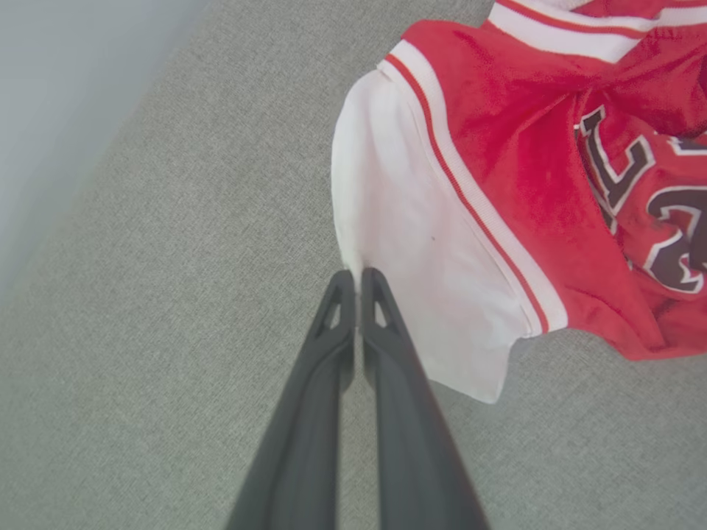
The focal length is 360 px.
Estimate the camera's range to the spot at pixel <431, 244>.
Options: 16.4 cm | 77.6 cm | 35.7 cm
16.4 cm
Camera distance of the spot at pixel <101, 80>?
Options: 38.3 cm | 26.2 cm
38.3 cm
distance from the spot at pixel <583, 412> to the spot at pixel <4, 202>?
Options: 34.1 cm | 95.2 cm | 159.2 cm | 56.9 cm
56.9 cm
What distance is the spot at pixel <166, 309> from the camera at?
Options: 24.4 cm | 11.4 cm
24.4 cm
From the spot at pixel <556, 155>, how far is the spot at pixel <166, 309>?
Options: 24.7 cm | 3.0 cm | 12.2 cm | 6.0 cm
24.7 cm
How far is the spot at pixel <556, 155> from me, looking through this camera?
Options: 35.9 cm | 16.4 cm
16.4 cm
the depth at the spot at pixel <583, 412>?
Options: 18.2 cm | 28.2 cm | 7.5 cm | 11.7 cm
18.2 cm
